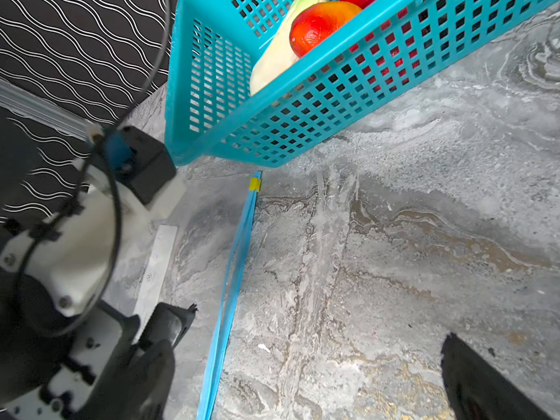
**How far ahead, along the approach direction, is the teal basket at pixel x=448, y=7 from the gripper fingers (millimeters)? A rough figure will do. Reply in plain English.**
Moving straight along its axis, the tool tip reaches the level of the teal basket after 131 millimetres.

**Is it a move to the right to line the TCP up with the teal basket? Answer yes or no.**
yes

**Calculate the gripper-frame translation, excluding approach, that aligns the gripper with the food at pixel x=324, y=17. Answer in millimeters. A rough figure will do. Reply in plain English.**
In the plane at right angles to the fingers, the tool must move to align with the food at pixel x=324, y=17 by 17 millimetres right and 114 millimetres up.

**From the wrist camera's point of view, how high or low is the teal basket relative to the gripper's aim (millimeters)? A rough figure will do. Reply in plain English.**
To bring the jaws onto the teal basket vertically in the wrist view, the gripper should travel 111 millimetres up.

**how much further forward from the gripper tips to the food at pixel x=324, y=17
Answer in millimeters. A rough figure will do. Reply in plain English.**
Ignoring sideways offset, the food at pixel x=324, y=17 is ahead of the fingertips along the gripper's axis by 219 millimetres.

